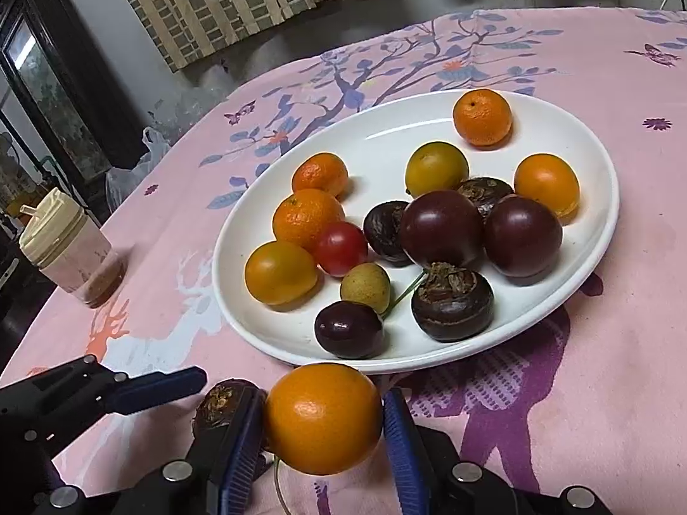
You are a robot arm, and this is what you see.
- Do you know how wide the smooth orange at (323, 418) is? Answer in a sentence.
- The physical width of the smooth orange at (323, 418) comes out to 35 mm.
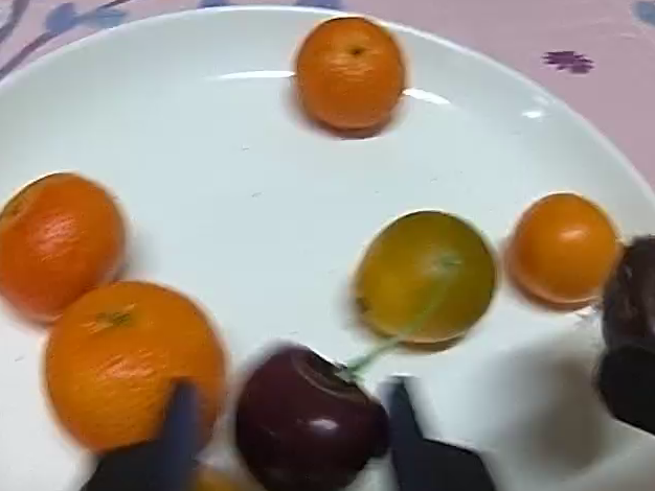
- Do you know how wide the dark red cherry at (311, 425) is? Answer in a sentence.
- The physical width of the dark red cherry at (311, 425) comes out to 28 mm.
